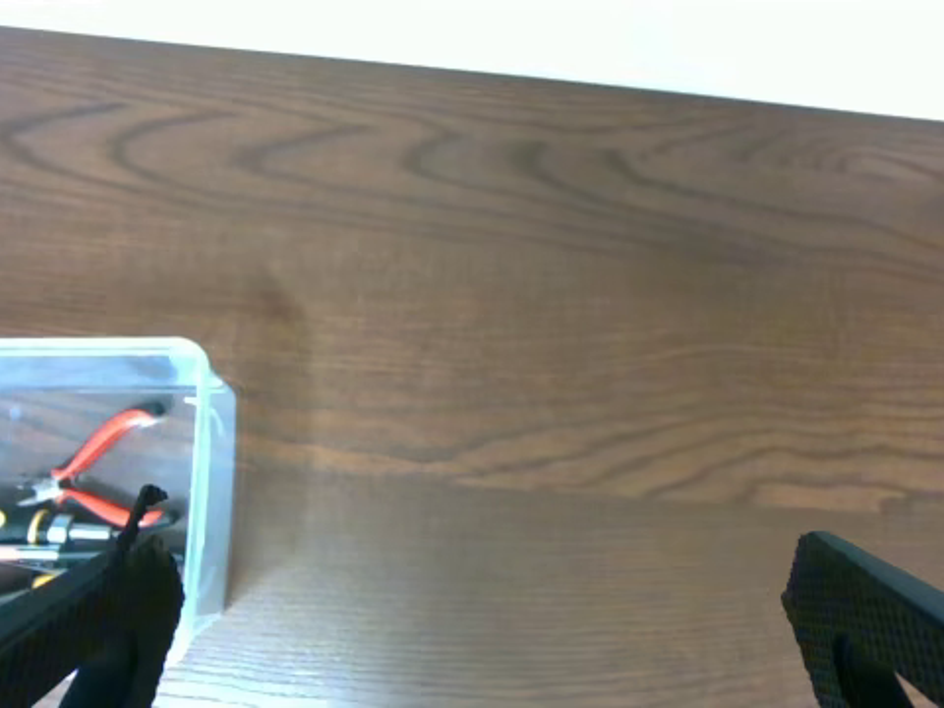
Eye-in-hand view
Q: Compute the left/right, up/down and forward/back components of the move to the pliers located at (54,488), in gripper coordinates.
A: Left 29.2 centimeters, down 19.4 centimeters and forward 28.0 centimeters
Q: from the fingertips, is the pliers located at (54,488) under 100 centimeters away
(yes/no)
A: Yes
